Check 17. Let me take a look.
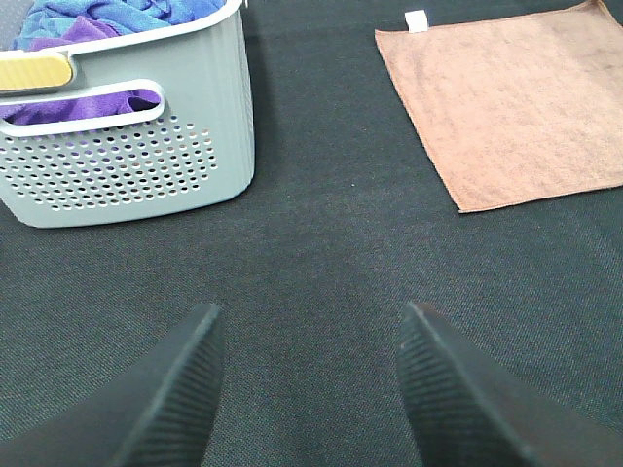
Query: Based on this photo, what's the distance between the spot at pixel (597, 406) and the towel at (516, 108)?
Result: ~340 millimeters
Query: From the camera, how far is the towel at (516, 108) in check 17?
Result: ~562 millimeters
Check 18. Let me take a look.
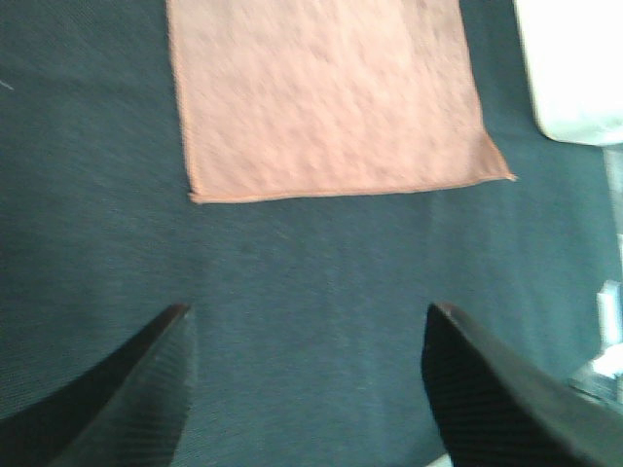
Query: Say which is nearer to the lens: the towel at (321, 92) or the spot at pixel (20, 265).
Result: The spot at pixel (20, 265)
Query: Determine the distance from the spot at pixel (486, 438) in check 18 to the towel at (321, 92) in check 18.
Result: ~313 millimeters
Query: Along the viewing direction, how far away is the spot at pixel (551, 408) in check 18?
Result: ~74 millimeters
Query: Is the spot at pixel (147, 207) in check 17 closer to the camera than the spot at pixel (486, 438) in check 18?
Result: No
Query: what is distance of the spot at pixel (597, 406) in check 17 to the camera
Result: ~345 millimeters
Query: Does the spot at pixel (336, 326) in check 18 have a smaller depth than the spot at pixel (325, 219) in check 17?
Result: Yes
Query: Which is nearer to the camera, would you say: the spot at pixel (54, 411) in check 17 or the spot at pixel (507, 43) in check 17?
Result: The spot at pixel (54, 411) in check 17
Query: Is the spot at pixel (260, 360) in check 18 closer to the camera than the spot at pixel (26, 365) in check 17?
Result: Yes
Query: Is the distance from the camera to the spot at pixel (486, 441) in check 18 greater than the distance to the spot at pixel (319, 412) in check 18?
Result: No
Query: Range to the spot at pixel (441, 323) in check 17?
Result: ~106 millimeters
